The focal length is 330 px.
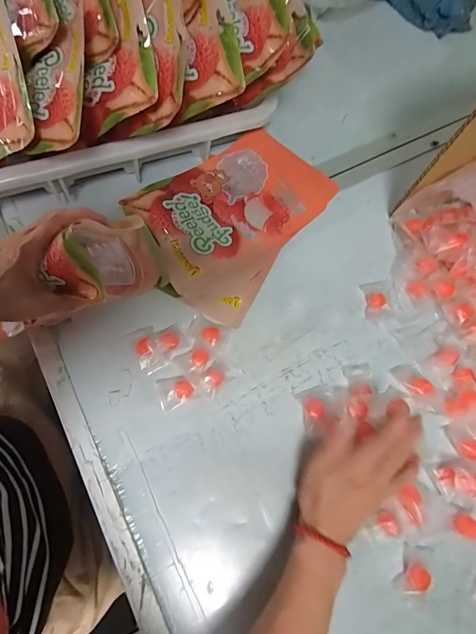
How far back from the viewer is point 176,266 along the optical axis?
40.8 cm

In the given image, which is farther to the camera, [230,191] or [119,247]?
[230,191]

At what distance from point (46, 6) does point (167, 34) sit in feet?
0.431

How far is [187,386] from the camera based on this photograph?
0.380m

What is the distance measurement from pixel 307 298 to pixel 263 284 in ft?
0.197

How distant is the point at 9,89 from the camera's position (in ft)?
1.050

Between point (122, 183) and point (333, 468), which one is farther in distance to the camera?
point (122, 183)

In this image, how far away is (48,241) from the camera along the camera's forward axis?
0.871 ft

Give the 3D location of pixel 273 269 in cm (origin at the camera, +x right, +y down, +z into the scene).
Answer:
(4.4, -6.2, 44.0)

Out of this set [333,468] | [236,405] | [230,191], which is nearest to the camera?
[333,468]

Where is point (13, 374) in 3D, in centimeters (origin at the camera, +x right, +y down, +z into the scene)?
(-34.4, 8.8, 48.4)

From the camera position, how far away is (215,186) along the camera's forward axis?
1.525ft

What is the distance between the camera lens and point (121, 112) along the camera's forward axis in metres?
0.339

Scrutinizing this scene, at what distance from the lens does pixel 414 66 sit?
0.617 metres

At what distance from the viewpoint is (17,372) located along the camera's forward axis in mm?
488

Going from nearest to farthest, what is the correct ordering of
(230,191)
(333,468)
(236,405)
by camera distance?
(333,468) → (236,405) → (230,191)

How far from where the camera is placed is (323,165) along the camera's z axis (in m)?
0.508

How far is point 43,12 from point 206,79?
0.184 m

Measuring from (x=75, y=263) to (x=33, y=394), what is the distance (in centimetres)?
31.3

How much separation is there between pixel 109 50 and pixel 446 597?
0.660 meters

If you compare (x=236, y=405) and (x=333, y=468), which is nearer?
(x=333, y=468)

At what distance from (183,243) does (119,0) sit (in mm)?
272

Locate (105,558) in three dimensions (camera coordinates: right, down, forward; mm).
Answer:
(-169, 304, 411)
